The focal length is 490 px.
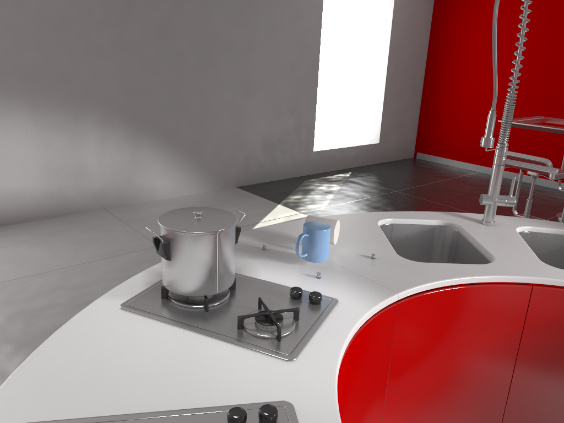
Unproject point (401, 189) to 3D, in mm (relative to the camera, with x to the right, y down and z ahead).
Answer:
(1402, -256, 5744)

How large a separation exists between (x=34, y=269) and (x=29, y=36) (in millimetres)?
1854

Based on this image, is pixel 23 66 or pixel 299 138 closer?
pixel 23 66

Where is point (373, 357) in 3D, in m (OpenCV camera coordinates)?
(0.24, 0.38, 1.28)

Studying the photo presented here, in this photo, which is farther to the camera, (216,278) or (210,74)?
(210,74)

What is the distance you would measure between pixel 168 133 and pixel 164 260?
12.7 ft

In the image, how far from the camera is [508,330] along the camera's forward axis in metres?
1.48

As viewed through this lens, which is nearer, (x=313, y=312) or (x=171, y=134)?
(x=313, y=312)

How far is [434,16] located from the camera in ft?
22.9

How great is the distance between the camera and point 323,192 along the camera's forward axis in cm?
548

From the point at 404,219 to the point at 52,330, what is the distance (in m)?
1.95

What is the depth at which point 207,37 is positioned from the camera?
189 inches

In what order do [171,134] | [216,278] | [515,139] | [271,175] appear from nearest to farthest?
[216,278], [171,134], [271,175], [515,139]

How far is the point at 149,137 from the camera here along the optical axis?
15.4ft

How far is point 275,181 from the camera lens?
19.2 ft

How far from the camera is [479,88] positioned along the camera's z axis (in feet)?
21.8

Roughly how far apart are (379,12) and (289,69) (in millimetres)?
1932

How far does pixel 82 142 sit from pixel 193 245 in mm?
3615

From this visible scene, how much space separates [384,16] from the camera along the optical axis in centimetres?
657

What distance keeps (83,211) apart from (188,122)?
4.37ft

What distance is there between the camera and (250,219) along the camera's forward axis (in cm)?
449

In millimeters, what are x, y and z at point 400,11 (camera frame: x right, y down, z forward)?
(1581, -2679, 6536)

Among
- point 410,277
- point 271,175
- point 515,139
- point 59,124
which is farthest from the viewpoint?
point 515,139
